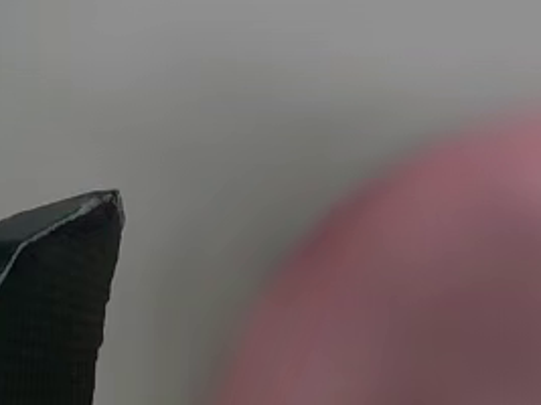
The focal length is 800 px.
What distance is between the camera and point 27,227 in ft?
0.279

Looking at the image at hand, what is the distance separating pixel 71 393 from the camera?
0.088 m

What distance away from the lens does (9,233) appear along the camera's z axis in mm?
81

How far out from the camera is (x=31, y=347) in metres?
0.077

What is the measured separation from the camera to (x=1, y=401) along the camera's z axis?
0.071 meters
